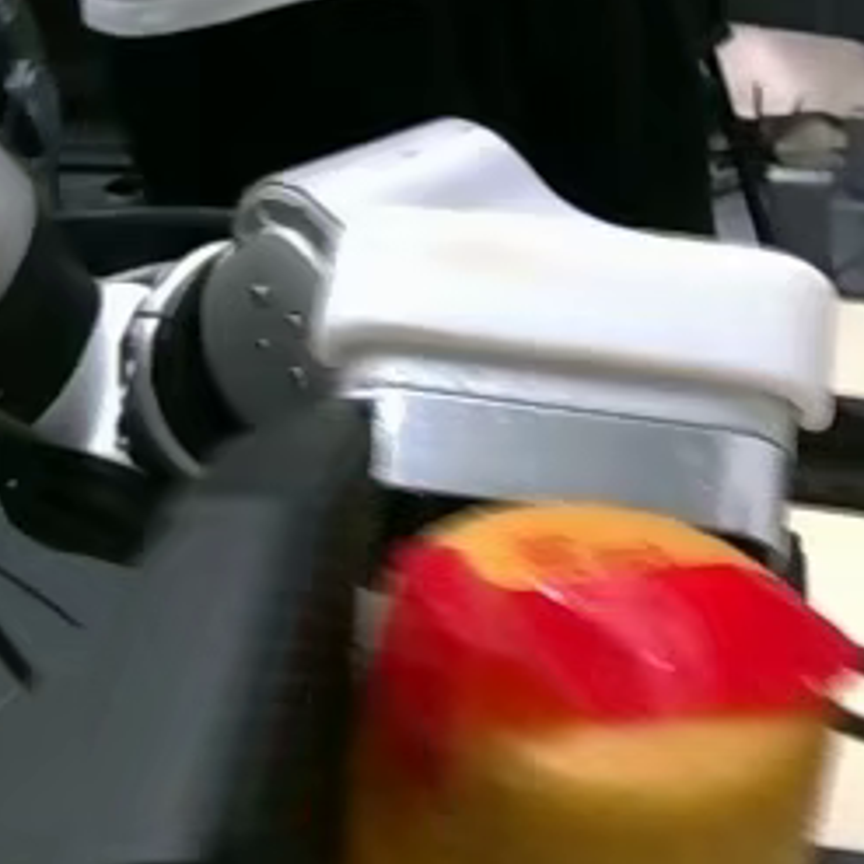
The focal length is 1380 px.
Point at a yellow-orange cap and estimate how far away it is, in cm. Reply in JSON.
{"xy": [592, 823], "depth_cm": 7.3}
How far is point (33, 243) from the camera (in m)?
0.313
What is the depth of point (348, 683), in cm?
9.1
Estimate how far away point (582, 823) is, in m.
0.073
